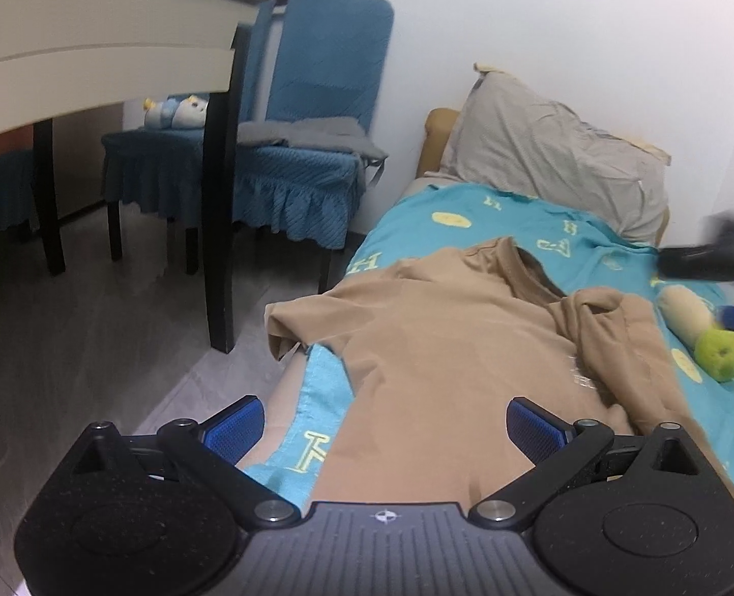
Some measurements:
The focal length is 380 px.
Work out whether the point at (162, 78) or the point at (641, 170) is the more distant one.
The point at (641, 170).
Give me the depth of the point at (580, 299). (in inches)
13.8 inches.
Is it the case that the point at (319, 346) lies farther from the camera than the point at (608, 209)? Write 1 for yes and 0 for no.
0
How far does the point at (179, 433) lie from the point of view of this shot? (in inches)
3.4 inches.
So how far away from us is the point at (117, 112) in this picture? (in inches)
48.6 inches.
